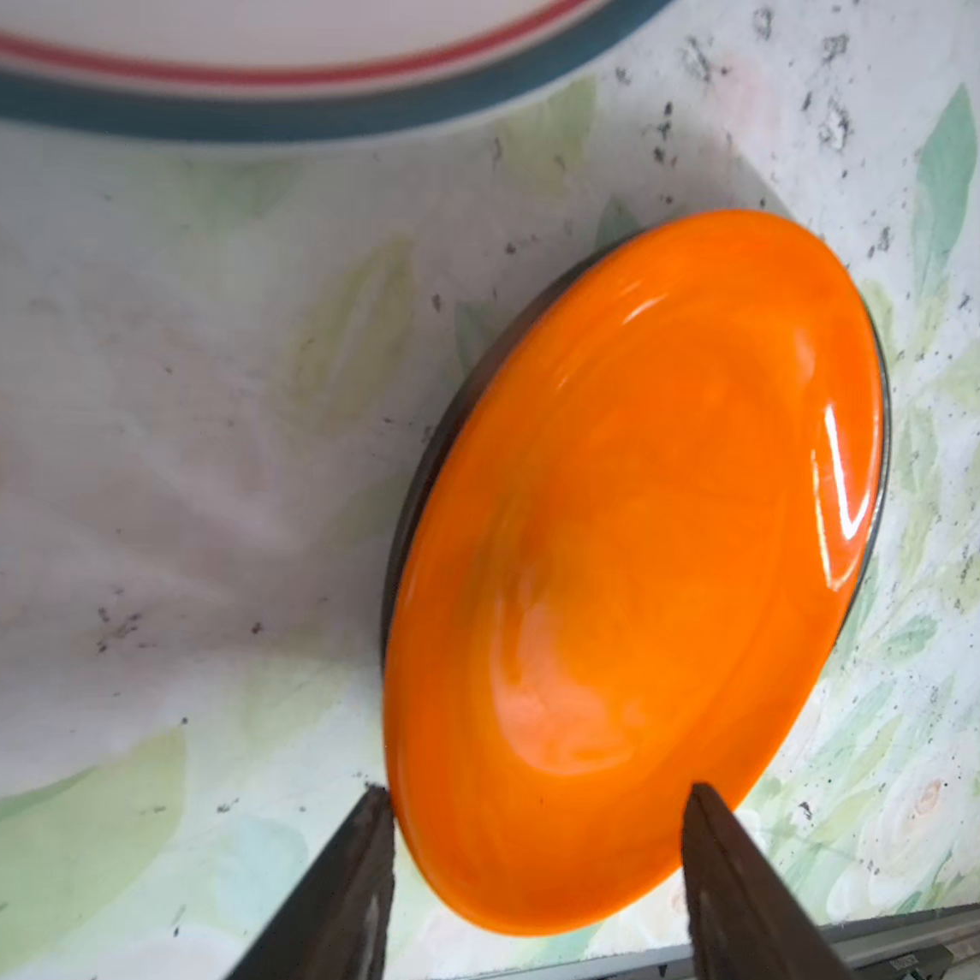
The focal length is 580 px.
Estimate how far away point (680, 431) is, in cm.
13.0
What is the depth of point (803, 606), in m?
0.171
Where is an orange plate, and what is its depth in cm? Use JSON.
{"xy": [628, 583], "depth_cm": 13.7}
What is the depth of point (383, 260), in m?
0.101
